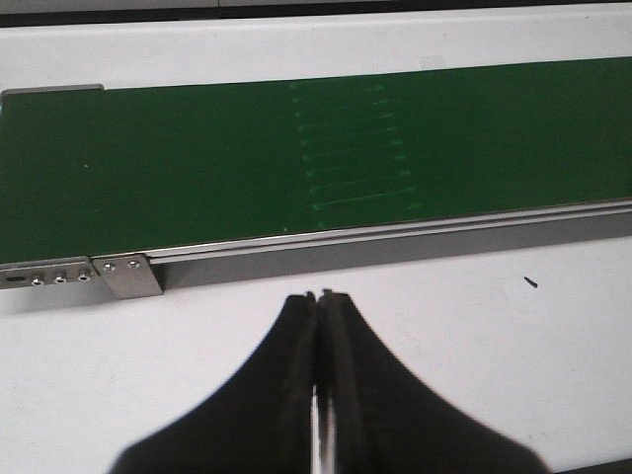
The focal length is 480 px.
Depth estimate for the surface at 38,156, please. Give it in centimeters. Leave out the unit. 35.4
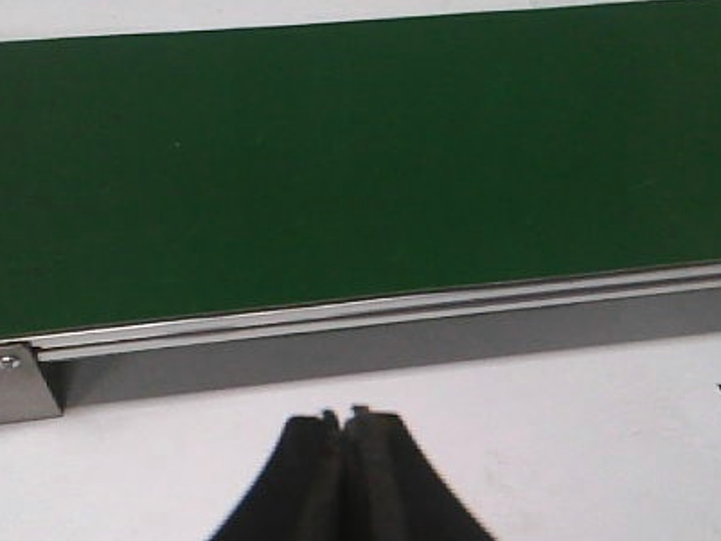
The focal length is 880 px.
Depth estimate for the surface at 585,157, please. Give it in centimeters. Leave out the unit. 38.5
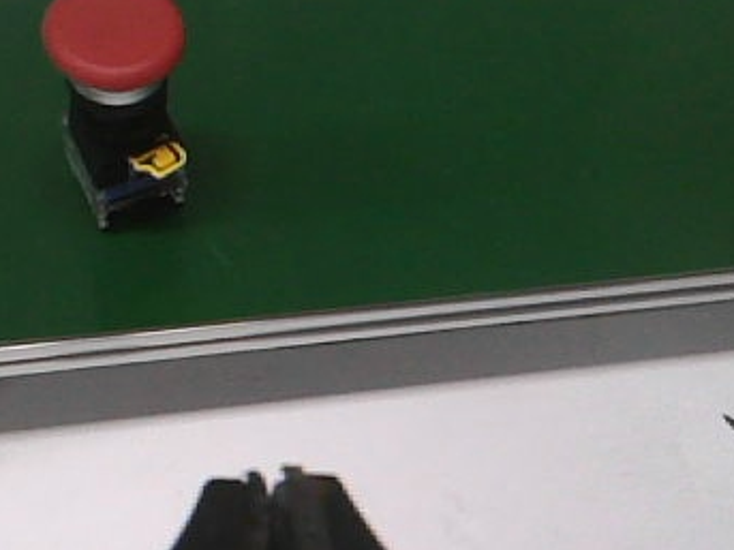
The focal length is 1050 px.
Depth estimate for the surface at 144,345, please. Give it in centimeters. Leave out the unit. 32.1
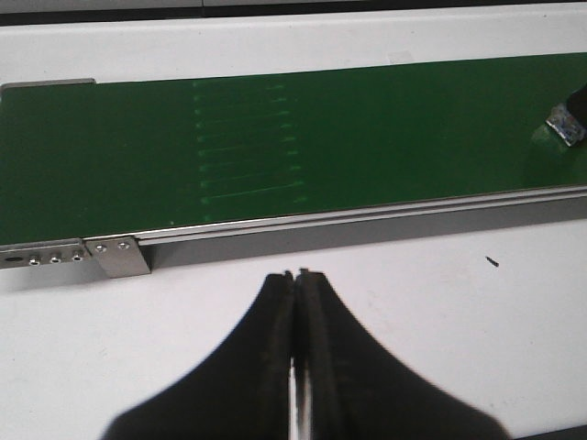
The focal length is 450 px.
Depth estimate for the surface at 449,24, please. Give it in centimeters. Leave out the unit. 56.6
